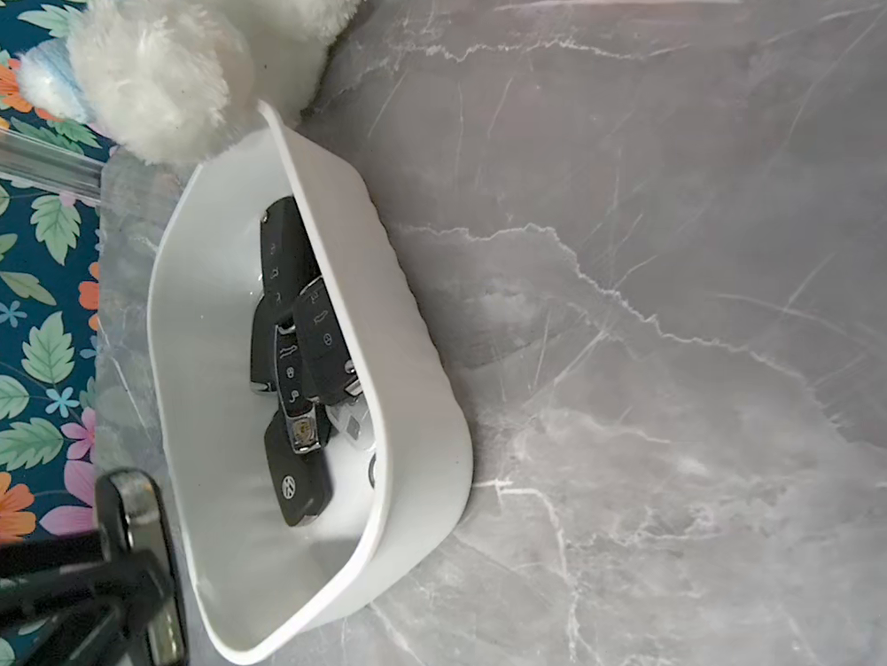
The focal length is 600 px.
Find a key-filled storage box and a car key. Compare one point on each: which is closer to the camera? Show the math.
Key-filled storage box: pixel (274, 575), depth ≈ 32.2 cm
Car key: pixel (333, 383), depth ≈ 27.6 cm
Compare the depths: 27.6 < 32.2
Closer: car key
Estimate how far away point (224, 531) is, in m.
0.326
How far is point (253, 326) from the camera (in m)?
0.366
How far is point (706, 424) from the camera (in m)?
0.202
